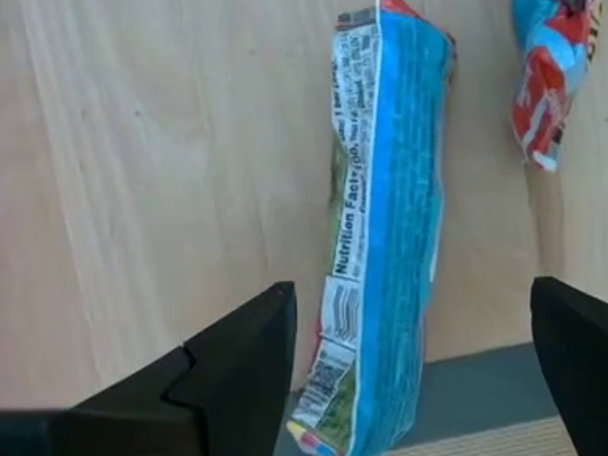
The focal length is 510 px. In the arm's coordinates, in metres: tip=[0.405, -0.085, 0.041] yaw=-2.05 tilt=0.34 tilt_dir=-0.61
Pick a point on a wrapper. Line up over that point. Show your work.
Wrapper: pixel (380, 233)
Where the gripper would land: (398, 279)
Gap right in the image ≈ -0.005 m
Gap up in the image ≈ 0.012 m
Image right, in the arm's axes = (cos(yaw), sin(yaw)) = (cos(-2.05), sin(-2.05)) = (-0.461, -0.887)
Image up, in the arm's axes = (-sin(yaw), cos(yaw)) = (0.887, -0.461)
Move = gap right × image right + gap up × image up = -0.005 × (-0.461, -0.887) + 0.012 × (0.887, -0.461) = (0.013, -0.001) m
Goal = tip + move = (0.405, -0.085) + (0.013, -0.001) = (0.418, -0.086) m
Length of the move = √(0.013² + (-0.001)²) = 0.013 m
Lined up before the move (within 0.02 m)? 0.013 < 0.02, so yes
